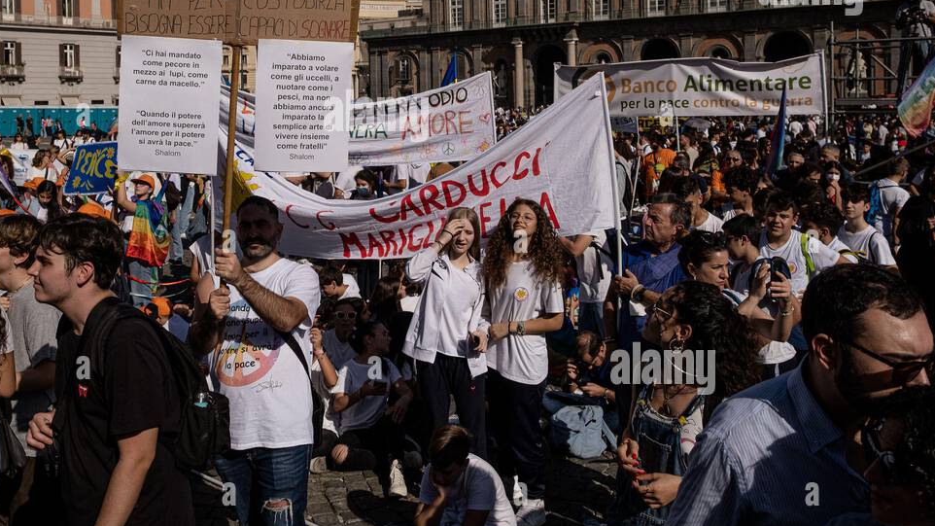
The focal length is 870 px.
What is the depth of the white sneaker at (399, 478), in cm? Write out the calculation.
Edge pixels: (398, 459), (398, 497)
True size parallel to the image plane ≈ 23.5 cm
Size in the image = 497 − 459 = 38 px
Distance from the camera = focal length × true size ÷ size in the image = 870 × 23.5 ÷ 38 = 538.0 cm
